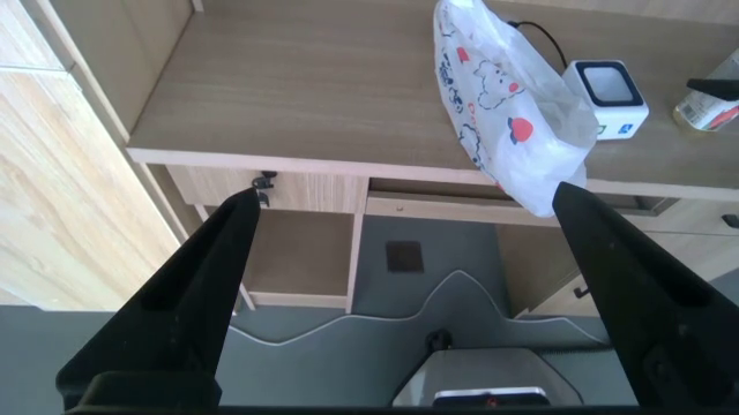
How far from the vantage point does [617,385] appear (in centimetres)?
108.8

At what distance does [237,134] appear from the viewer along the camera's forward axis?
510 millimetres

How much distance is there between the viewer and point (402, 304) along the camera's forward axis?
113.5cm

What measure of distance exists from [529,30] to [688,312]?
80.5 cm

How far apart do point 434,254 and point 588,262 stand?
1.144m

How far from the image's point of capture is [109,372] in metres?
0.067

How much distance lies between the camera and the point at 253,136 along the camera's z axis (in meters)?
0.511

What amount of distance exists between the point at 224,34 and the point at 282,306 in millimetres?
729

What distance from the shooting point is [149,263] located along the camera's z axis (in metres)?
0.746

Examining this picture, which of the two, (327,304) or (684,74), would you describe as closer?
(684,74)

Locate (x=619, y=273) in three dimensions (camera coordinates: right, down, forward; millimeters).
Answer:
(63, 15, 95)

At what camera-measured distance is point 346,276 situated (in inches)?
40.75

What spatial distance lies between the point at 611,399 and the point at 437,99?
1.034 meters

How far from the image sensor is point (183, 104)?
53.0 cm

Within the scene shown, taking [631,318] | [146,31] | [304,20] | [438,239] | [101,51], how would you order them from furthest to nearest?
[438,239] > [304,20] > [146,31] > [101,51] > [631,318]

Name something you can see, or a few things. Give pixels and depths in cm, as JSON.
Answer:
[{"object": "bag", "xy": [507, 104], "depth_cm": 42.1}]

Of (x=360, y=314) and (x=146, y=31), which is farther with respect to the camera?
(x=360, y=314)

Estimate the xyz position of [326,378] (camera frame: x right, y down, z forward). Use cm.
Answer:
(-11.7, 43.8, 101.0)
